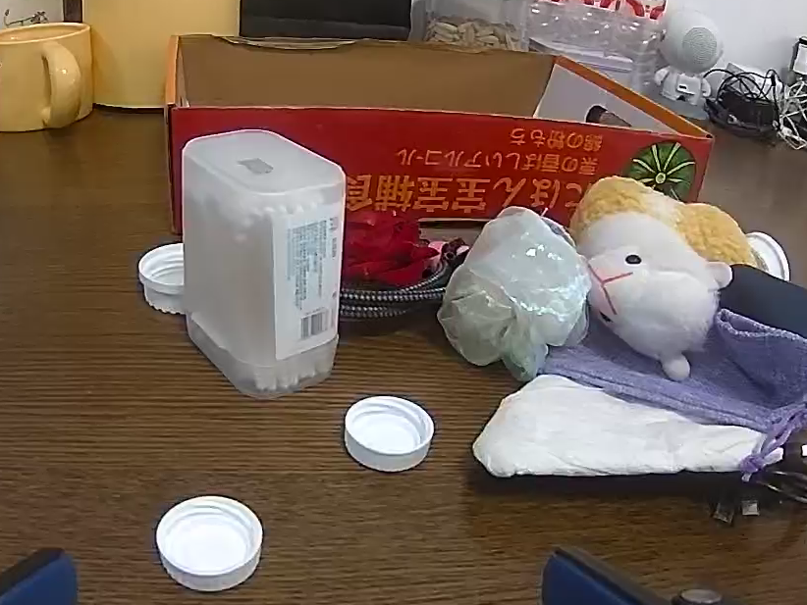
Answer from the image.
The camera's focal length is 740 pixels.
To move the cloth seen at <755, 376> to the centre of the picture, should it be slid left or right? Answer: left
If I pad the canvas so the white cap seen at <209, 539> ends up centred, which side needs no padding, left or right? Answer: right
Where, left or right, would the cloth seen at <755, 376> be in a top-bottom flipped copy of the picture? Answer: right
